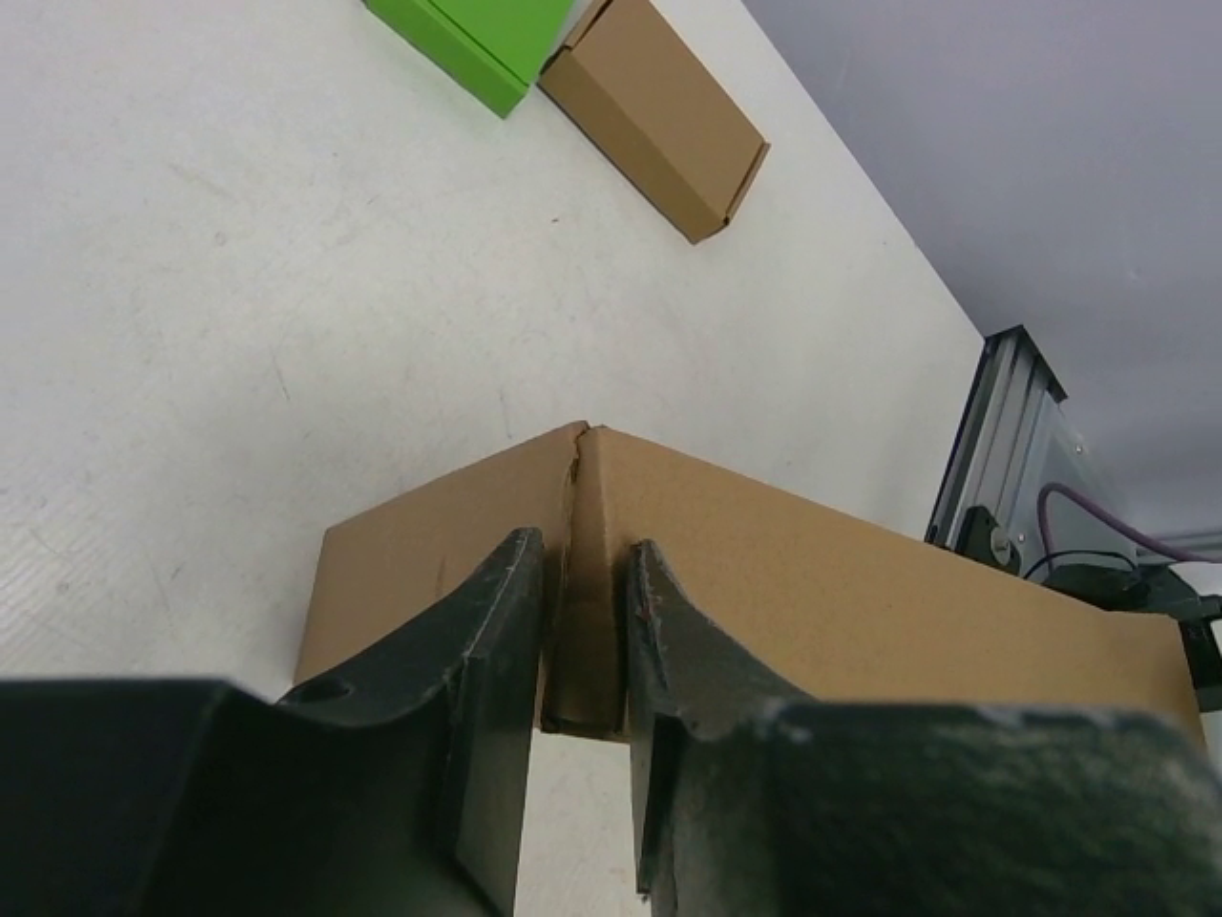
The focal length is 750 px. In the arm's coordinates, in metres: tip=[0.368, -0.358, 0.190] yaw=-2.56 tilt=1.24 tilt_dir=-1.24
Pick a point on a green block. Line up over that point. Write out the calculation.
Green block: at (489, 42)
Where the gripper would land: (581, 553)
Offset right in the picture ~ 0.036 m (as if seen from straight overhead; perspective puts the point's pixel left of the landing spot)
Offset up in the picture ~ 0.267 m
Picture right, in the arm's axes = (cos(yaw), sin(yaw)) = (cos(-2.56), sin(-2.56)) = (-0.836, -0.549)
Picture up, in the arm's axes = (-sin(yaw), cos(yaw)) = (0.549, -0.836)
Move = offset right * picture right + offset up * picture up = 0.036 * (-0.836, -0.549) + 0.267 * (0.549, -0.836) = (0.116, -0.243) m
Goal = tip + move = (0.368, -0.358) + (0.116, -0.243) = (0.484, -0.601) m
Distance to move = sqrt(0.116**2 + (-0.243)**2) = 0.269 m
Already lined up (within 0.02 m)? 0.269 >= 0.02, so no
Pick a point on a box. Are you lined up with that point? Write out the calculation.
Box: at (625, 77)
Where the gripper would land: (581, 553)
Offset right in the picture ~ 0.114 m
Offset up in the picture ~ 0.289 m
Picture right, in the arm's axes = (cos(yaw), sin(yaw)) = (cos(-2.56), sin(-2.56)) = (-0.836, -0.549)
Picture up, in the arm's axes = (-sin(yaw), cos(yaw)) = (0.549, -0.836)
Move = offset right * picture right + offset up * picture up = 0.114 * (-0.836, -0.549) + 0.289 * (0.549, -0.836) = (0.063, -0.304) m
Goal = tip + move = (0.368, -0.358) + (0.063, -0.304) = (0.431, -0.662) m
Distance to move = sqrt(0.063**2 + (-0.304)**2) = 0.310 m
Lined up (within 0.02 m)? 0.310 >= 0.02, so no
